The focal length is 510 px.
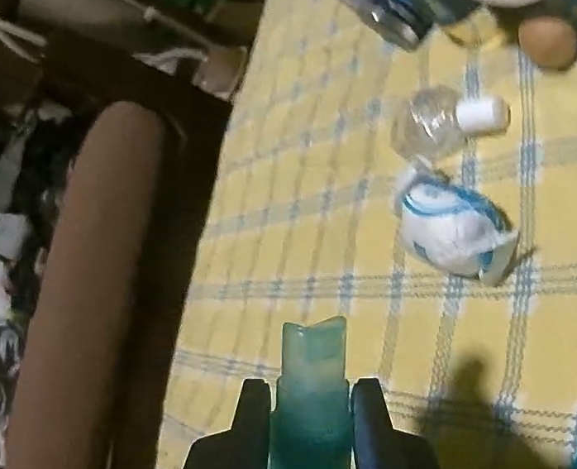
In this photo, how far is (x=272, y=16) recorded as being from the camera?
424mm

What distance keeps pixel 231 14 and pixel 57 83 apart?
2.487ft

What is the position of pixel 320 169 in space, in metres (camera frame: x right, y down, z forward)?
(0.017, -0.036, 0.280)

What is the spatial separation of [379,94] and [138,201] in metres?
0.616

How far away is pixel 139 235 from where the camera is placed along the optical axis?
792mm

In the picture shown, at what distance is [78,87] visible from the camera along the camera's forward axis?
2.747 feet

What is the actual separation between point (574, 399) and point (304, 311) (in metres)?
0.143

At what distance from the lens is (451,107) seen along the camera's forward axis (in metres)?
0.199

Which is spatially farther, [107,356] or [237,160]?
[107,356]

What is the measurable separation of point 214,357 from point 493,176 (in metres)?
0.199

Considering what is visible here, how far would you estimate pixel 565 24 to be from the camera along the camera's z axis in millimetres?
158

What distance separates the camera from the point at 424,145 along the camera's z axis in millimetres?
212

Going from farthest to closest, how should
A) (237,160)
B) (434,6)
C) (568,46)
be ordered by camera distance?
(237,160), (434,6), (568,46)

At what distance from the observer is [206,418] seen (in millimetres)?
287

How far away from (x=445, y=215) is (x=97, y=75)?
31.81 inches

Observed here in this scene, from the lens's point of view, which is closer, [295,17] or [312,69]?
[312,69]

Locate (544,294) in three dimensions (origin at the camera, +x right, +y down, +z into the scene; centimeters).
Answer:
(8.3, 1.9, 15.0)

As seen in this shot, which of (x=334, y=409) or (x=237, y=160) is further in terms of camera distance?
(x=237, y=160)

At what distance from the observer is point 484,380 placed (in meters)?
0.156

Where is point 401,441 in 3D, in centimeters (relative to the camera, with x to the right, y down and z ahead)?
(2.2, 4.0, 9.2)

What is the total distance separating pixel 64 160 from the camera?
34.35 inches

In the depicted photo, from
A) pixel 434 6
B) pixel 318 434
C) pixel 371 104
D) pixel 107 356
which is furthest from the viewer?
pixel 107 356

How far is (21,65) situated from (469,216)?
1.109 meters
